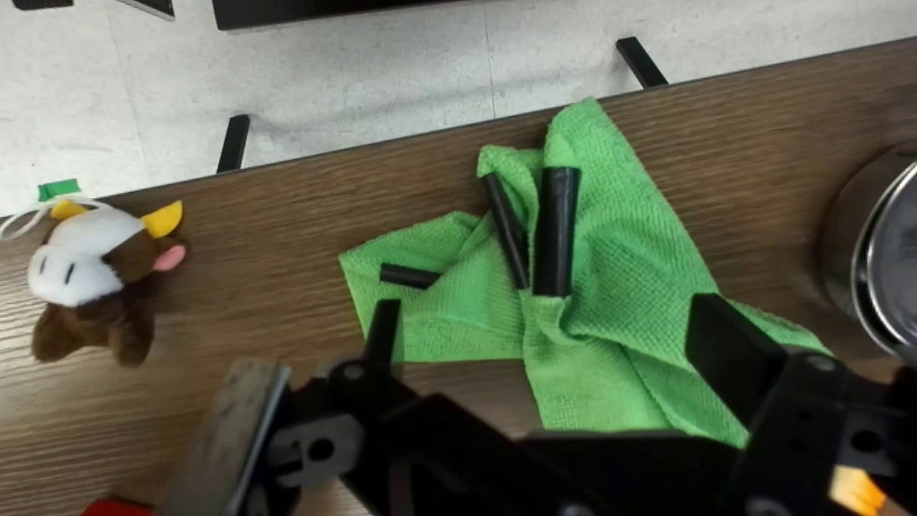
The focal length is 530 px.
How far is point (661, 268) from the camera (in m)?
0.219
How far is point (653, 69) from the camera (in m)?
0.902
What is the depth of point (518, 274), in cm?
23.0
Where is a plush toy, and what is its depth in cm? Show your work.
Position in the image: (106, 248)
Edges: (105, 345), (107, 205)
Size in the image = sqrt((107 - 105)^2 + (345 - 205)^2) = 140 px
Physical size ≈ 6.1 cm
Distance from the camera = focal length * physical size / size in the image = 530 * 6.1 / 140 = 23.1 cm
